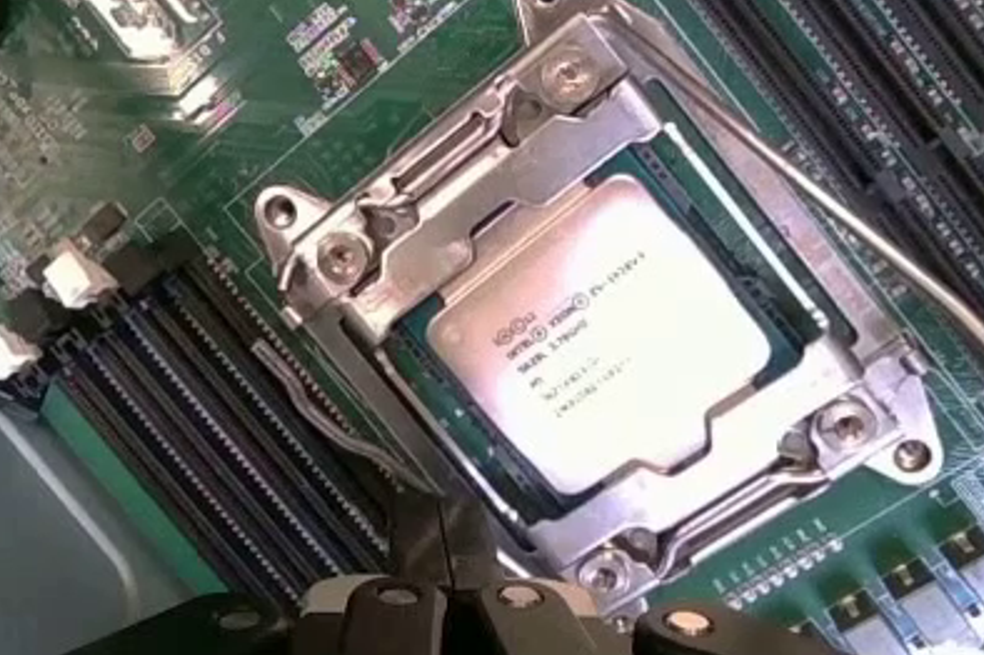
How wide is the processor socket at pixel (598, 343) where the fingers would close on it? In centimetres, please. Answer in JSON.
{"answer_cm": 4.1}
